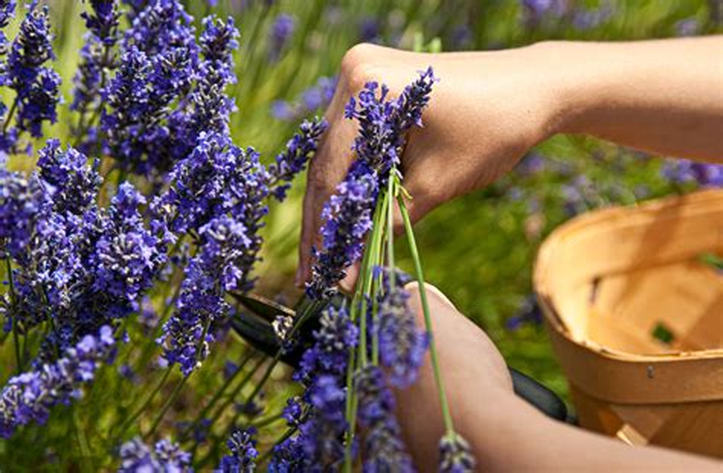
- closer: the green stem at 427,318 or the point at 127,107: The green stem at 427,318
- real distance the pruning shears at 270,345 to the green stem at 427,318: 16.5 centimetres
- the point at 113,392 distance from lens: 83.9 centimetres
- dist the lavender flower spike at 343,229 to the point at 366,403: 9.6 centimetres
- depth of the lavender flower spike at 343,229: 62.6 centimetres
